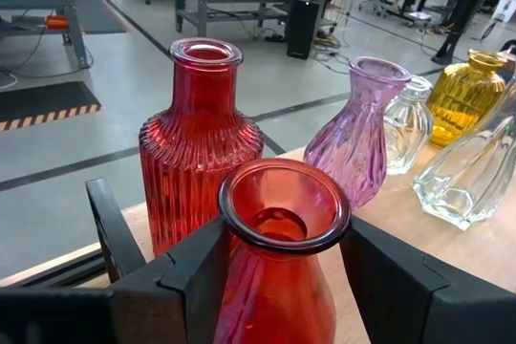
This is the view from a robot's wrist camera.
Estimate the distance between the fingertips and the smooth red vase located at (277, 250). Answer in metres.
0.023m
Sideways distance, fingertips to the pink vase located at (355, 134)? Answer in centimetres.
right: 4.9cm
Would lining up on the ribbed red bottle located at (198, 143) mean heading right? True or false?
false
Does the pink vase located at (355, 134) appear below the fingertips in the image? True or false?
false
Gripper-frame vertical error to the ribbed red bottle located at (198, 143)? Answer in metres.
up: 0.023m
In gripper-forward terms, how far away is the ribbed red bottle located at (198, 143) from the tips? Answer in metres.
0.033m
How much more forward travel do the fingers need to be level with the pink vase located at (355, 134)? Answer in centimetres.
9.8cm
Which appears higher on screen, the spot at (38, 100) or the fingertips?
the spot at (38, 100)
